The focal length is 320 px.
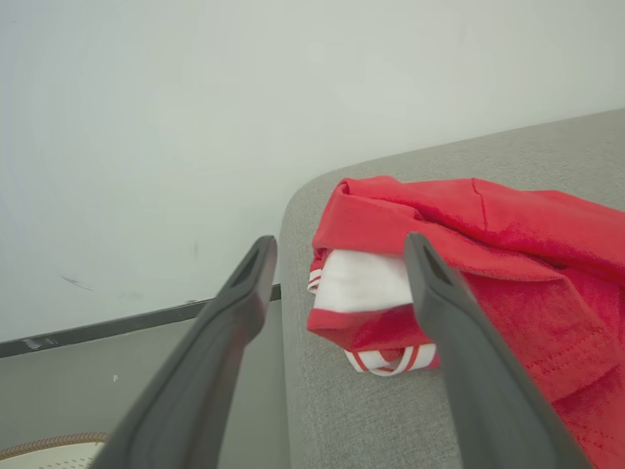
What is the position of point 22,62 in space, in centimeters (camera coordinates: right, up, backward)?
(-37.8, 22.4, -41.0)

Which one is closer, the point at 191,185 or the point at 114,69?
the point at 114,69

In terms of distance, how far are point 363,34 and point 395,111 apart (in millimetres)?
119

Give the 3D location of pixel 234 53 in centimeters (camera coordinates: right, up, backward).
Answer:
(-10.3, 23.8, -42.0)

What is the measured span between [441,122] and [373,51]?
159 millimetres

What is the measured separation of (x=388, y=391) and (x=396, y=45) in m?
0.427

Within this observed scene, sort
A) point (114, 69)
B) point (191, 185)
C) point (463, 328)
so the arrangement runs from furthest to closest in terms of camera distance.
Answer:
point (191, 185)
point (114, 69)
point (463, 328)

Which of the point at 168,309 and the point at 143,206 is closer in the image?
the point at 143,206

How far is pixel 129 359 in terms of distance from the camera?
0.659 metres

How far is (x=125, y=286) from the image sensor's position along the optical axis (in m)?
0.707

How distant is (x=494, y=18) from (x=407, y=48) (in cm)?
11.8

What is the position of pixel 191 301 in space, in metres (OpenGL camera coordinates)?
(-0.276, -0.154, -0.747)

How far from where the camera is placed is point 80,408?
23.31 inches

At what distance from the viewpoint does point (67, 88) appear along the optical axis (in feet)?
1.431

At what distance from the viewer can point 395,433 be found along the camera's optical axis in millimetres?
170

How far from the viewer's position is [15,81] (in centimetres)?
42.5

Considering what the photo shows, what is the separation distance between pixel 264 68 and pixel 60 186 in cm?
39.6

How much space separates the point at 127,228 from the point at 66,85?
0.259 meters

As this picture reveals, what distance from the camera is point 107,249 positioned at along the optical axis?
636mm

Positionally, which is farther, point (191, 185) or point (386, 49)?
point (191, 185)

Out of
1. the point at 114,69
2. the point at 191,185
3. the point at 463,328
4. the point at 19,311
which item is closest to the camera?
the point at 463,328

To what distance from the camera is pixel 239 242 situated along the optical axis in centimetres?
64.6

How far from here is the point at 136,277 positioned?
69.1 centimetres
